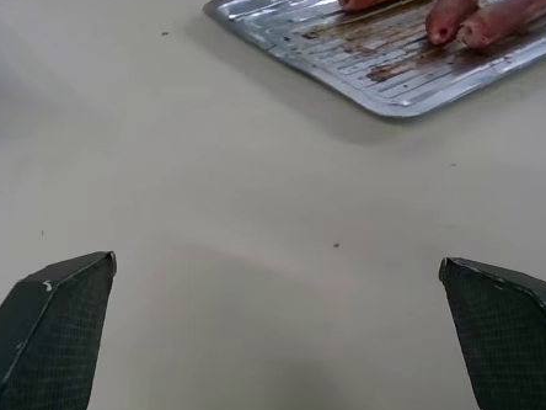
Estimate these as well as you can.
- Taking 30 centimetres as the threshold, is the point at <235, 74> beyond it from the camera?
- nope
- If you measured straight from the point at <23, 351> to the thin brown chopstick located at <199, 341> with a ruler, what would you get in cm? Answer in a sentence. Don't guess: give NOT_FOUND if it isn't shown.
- NOT_FOUND
- how far the point at <363, 112> from the point at <395, 166>
(Unit: cm) Tell me briefly.
- Looks like 3.6 centimetres.
- Locate the tray with one point. Don't guess: give NOT_FOUND if it isn't shown.
- <282, 31>
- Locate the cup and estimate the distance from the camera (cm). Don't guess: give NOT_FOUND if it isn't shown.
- NOT_FOUND
